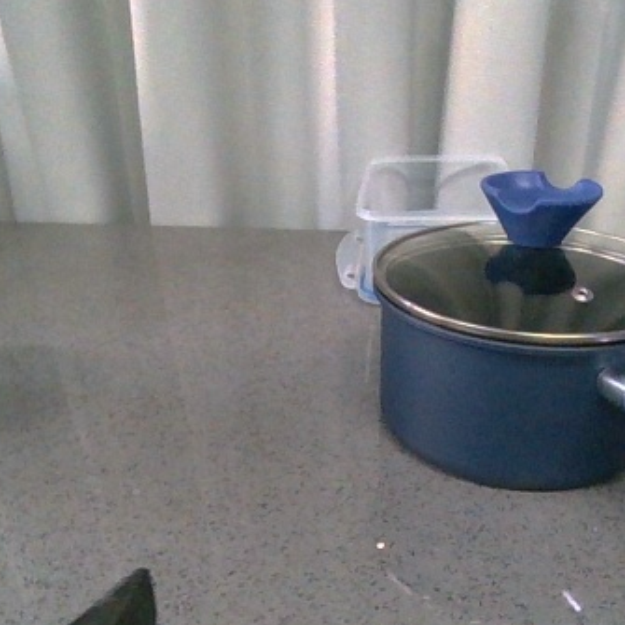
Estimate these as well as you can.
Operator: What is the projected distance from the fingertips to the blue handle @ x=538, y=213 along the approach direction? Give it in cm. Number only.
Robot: 29.4
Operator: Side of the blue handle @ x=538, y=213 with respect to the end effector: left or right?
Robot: right
